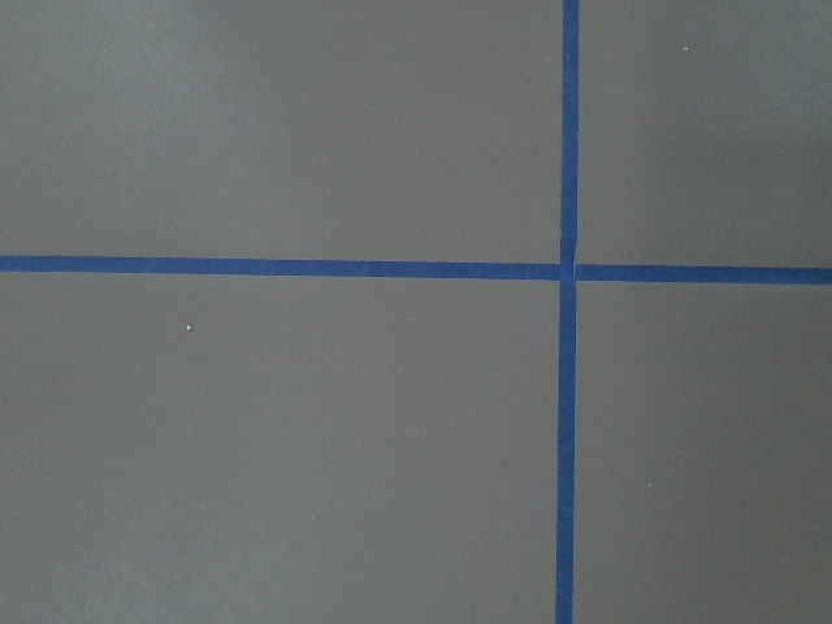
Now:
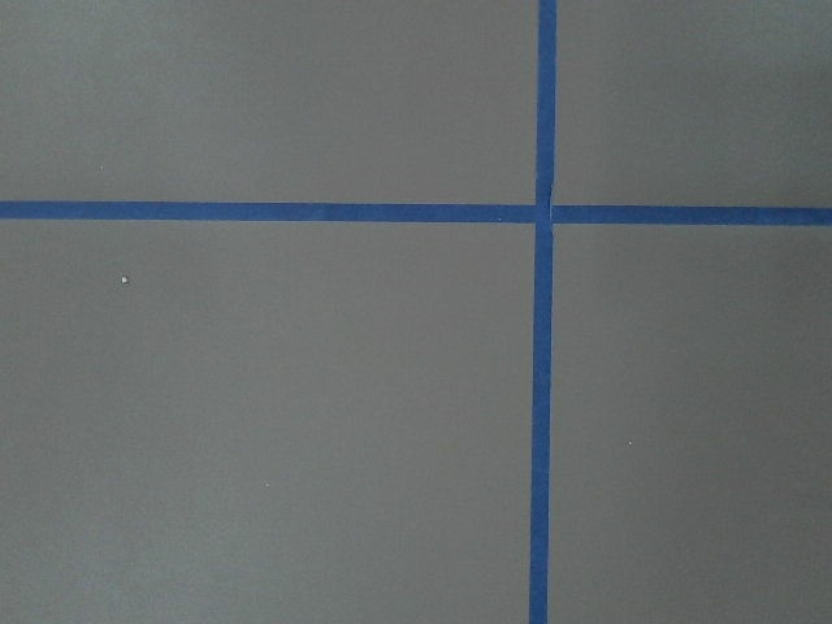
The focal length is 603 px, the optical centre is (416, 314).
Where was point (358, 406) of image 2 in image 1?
[395, 445]
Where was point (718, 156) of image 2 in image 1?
[728, 221]
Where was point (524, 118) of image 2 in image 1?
[549, 186]
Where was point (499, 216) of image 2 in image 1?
[527, 273]
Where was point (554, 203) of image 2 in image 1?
[577, 262]
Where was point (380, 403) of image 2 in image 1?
[416, 443]
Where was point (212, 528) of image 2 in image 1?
[259, 557]
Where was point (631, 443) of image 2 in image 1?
[650, 486]
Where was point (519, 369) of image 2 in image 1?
[545, 414]
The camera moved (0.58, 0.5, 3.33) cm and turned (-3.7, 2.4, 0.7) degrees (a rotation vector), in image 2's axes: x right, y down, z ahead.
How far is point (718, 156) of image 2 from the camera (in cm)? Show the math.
Same point in image 1: (728, 221)
Lens distortion: small
Corrected for the turn = (728, 221) rotated by (3.7, -2.4, -0.7) degrees = (699, 179)
Shift in y = 179 - 156 = 23 px
Pixels from centre = 179 - 314 = -135 px
Depth = (focal length * move down - pixels from centre * move ahead) / shift = (603 * 0.5 - (-135) * 3.33) / 23 = (301.5 - (-449.55)) / 23 = 751.05 / 23 = 32.7 cm
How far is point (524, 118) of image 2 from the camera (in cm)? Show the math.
Same point in image 1: (549, 186)
Lens distortion: small
Corrected for the turn = (549, 186) rotated by (3.7, -2.4, -0.7) degrees = (523, 144)
Shift in y = 144 - 118 = 26 px
Pixels from centre = 144 - 314 = -170 px
Depth = (focal length * move down - pixels from centre * move ahead) / shift = (603 * 0.5 - (-170) * 3.33) / 26 = (301.5 - (-566.1)) / 26 = 867.6 / 26 = 33.4 cm
